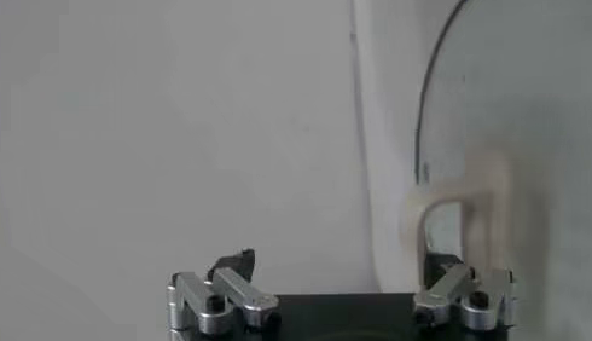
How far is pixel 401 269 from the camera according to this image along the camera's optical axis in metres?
0.437

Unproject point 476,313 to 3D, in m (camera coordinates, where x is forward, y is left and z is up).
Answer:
(0.147, -0.068, -0.054)

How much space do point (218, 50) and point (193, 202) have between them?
19.4 centimetres

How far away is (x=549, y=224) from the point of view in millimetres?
191

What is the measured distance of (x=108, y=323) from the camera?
1.814 feet

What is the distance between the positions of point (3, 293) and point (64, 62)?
0.311 m

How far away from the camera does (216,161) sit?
0.512m

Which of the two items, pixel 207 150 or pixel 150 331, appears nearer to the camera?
pixel 207 150

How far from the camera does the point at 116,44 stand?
1.526 ft

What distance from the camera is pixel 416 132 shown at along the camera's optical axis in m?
0.340

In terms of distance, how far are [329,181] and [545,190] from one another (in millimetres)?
354

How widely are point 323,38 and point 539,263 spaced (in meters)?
0.368

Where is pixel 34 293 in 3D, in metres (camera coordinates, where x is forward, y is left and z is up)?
(0.532, 0.342, -0.160)

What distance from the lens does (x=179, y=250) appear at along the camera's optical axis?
21.13 inches

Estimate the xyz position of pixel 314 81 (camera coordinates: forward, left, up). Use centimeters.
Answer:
(50.1, -2.4, 11.2)

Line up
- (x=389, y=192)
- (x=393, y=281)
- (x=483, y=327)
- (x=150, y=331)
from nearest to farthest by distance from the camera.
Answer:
(x=483, y=327), (x=389, y=192), (x=393, y=281), (x=150, y=331)

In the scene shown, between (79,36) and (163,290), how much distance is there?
0.335m

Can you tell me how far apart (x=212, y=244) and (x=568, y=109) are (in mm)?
455

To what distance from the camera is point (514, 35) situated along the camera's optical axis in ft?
0.643

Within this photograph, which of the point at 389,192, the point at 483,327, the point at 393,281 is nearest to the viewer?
the point at 483,327

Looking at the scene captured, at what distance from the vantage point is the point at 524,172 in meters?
0.204

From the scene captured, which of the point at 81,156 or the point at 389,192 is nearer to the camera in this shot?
the point at 389,192

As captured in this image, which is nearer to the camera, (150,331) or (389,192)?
(389,192)
